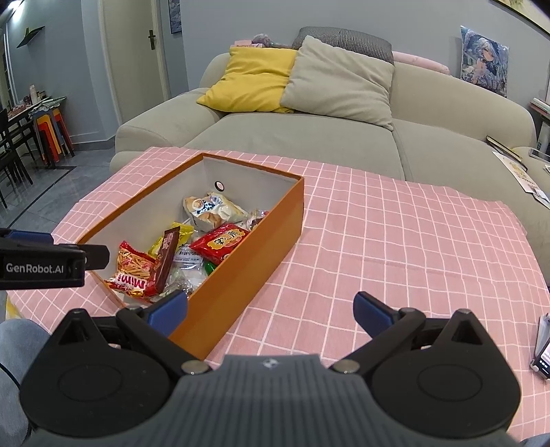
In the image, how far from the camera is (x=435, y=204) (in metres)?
0.52

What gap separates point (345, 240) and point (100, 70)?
8.114 feet

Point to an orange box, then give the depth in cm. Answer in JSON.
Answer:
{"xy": [240, 275], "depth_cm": 30.2}

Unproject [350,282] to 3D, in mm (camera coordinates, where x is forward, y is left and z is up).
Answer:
(379, -121, -77)

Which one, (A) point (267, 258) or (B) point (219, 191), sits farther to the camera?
(B) point (219, 191)

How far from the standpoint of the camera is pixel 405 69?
93.9cm

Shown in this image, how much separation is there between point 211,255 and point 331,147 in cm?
53.7

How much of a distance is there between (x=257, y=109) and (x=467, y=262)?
919 mm

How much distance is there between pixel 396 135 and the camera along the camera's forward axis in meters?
0.84

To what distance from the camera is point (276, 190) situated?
42.6cm

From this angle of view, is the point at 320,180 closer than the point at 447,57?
Yes

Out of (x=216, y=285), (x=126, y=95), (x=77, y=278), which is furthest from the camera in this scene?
(x=126, y=95)

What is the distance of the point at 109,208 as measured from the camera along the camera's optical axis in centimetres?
53.0

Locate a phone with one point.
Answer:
(542,350)

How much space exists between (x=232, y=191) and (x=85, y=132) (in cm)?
249.0

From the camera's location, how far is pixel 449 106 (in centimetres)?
92.6

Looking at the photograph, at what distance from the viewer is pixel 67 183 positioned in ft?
5.14

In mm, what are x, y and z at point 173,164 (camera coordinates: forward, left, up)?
(685, 283, 195)

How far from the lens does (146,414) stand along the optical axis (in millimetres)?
38
